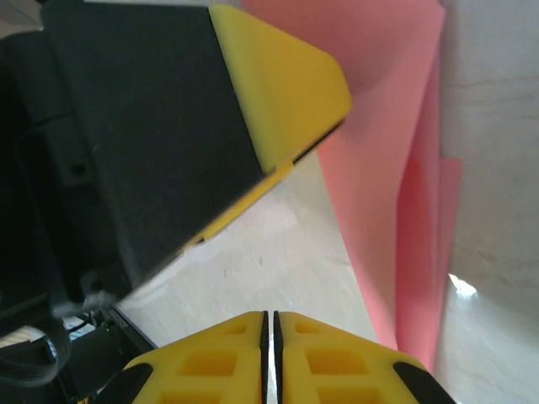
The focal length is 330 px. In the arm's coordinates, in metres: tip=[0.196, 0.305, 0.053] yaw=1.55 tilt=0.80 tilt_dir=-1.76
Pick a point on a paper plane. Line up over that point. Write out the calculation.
Paper plane: at (387, 126)
Spot straight below the gripper: (355, 269)
Gap right in the picture ≈ 0.008 m
Gap up in the picture ≈ 0.052 m
Picture right, in the arm's axes = (cos(yaw), sin(yaw)) = (cos(1.55), sin(1.55)) = (0.021, 1.000)
Picture up, in the arm's axes = (-sin(yaw), cos(yaw)) = (-1.000, 0.021)
Move = gap right · picture right + gap up · picture up = 0.008 · (0.021, 1.000) + 0.052 · (-1.000, 0.021) = (-0.052, 0.009) m
Target = tip + move = (0.196, 0.305) + (-0.052, 0.009) = (0.144, 0.314) m
Length of the move = √((-0.052)² + 0.009²) = 0.053 m
Lined up to begin with (within 0.02 m)? 0.053 ≥ 0.02, so no
